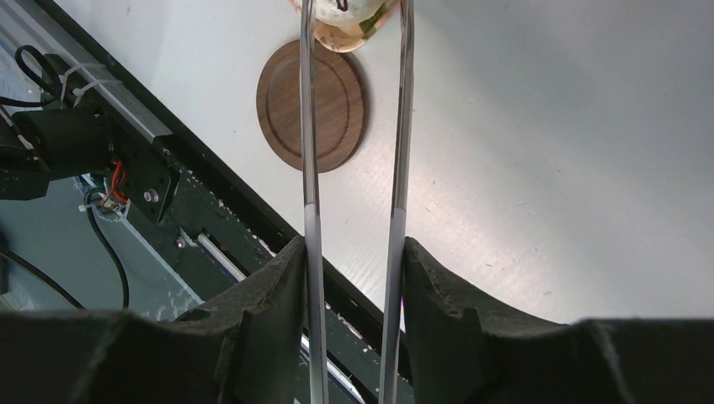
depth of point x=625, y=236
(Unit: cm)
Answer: approximately 19.0 cm
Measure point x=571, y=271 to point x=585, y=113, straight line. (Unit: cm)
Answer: approximately 8.9 cm
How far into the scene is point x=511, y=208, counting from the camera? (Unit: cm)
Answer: approximately 21.2 cm
